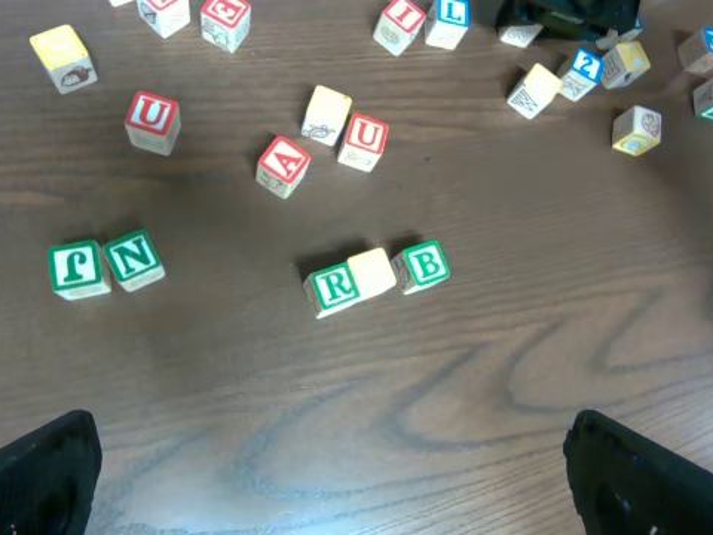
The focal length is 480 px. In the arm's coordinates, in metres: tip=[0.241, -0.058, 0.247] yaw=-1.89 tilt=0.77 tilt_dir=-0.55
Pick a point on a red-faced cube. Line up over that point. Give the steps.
Red-faced cube: at (152, 121)
Spot straight below the gripper: (247, 418)
Error right in the picture ~ -0.081 m
Error up in the picture ~ 0.202 m
Picture right, in the arm's axes = (cos(yaw), sin(yaw)) = (cos(-1.89), sin(-1.89)) = (-0.314, -0.949)
Picture up, in the arm's axes = (-sin(yaw), cos(yaw)) = (0.949, -0.314)
Move = error right * picture right + error up * picture up = -0.081 * (-0.314, -0.949) + 0.202 * (0.949, -0.314) = (0.217, 0.013) m
Target = tip + move = (0.241, -0.058) + (0.217, 0.013) = (0.458, -0.045) m
Length of the move = sqrt(0.217**2 + 0.013**2) = 0.217 m
Lined up to begin with (within 0.02 m)? 0.217 >= 0.02, so no
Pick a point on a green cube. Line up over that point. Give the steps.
Green cube: at (138, 269)
Spot straight below the gripper: (247, 418)
Error right in the picture ~ -0.078 m
Error up in the picture ~ 0.092 m
Picture right, in the arm's axes = (cos(yaw), sin(yaw)) = (cos(-1.89), sin(-1.89)) = (-0.314, -0.949)
Picture up, in the arm's axes = (-sin(yaw), cos(yaw)) = (0.949, -0.314)
Move = error right * picture right + error up * picture up = -0.078 * (-0.314, -0.949) + 0.092 * (0.949, -0.314) = (0.112, 0.045) m
Target = tip + move = (0.241, -0.058) + (0.112, 0.045) = (0.353, -0.013) m
Length of the move = sqrt(0.112**2 + 0.045**2) = 0.121 m
Lined up to begin with (within 0.02 m)? 0.121 >= 0.02, so no
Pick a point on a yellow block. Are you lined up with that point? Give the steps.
Yellow block: at (55, 43)
Spot straight below the gripper: (247, 418)
Error right in the picture ~ -0.152 m
Error up in the picture ~ 0.254 m
Picture right, in the arm's axes = (cos(yaw), sin(yaw)) = (cos(-1.89), sin(-1.89)) = (-0.314, -0.949)
Picture up, in the arm's axes = (-sin(yaw), cos(yaw)) = (0.949, -0.314)
Move = error right * picture right + error up * picture up = -0.152 * (-0.314, -0.949) + 0.254 * (0.949, -0.314) = (0.289, 0.064) m
Target = tip + move = (0.241, -0.058) + (0.289, 0.064) = (0.530, 0.006) m
Length of the move = sqrt(0.289**2 + 0.064**2) = 0.296 m
Lined up (within 0.02 m)? 0.296 >= 0.02, so no
